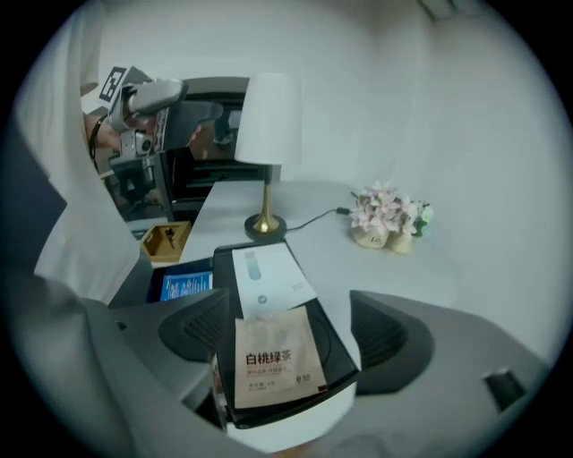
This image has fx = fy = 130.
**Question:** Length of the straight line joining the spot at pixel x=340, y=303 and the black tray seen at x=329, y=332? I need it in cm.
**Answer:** 12.1 cm

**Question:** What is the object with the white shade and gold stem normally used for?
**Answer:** Giving light

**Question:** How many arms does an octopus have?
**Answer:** An octopus has eight arms.

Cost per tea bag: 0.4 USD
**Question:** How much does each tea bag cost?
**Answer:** 0.4 USD

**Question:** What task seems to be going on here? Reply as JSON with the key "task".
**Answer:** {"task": "a gripper is reaching toward a packet on a black tray, perhaps to pick it up or place it"}

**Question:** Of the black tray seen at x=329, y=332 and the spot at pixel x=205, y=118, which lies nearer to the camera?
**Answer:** The black tray seen at x=329, y=332

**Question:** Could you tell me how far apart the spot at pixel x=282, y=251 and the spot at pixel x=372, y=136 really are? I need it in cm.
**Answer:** 103.3 cm

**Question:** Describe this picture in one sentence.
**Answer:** A fisheye view past a gripper's two dark pads shows a white table with a lamp, potted flowers and a black tray holding a tea packet and a pale card or packet.

